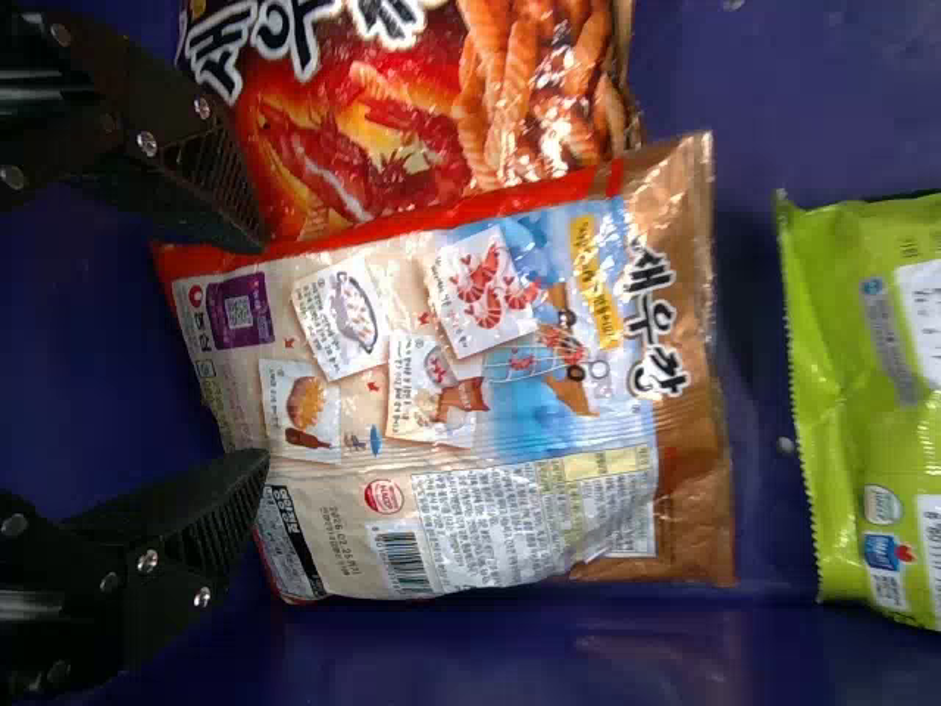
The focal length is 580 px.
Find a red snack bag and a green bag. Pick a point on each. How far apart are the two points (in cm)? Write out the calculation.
Red snack bag: pixel (425, 103), depth ≈ 21.4 cm
Green bag: pixel (882, 412), depth ≈ 18.5 cm
Gap in the image plane ≈ 18.7 cm
Depth gap = 21.4 - 18.5 = 2.9 cm
Straight-line distance = sqrt(gap in the image plane^2 + depth gap^2) = sqrt(18.7^2 + 2.9^2) = 18.9 cm
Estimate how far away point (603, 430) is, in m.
0.20
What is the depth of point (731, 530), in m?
0.23
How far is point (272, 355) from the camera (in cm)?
21.6
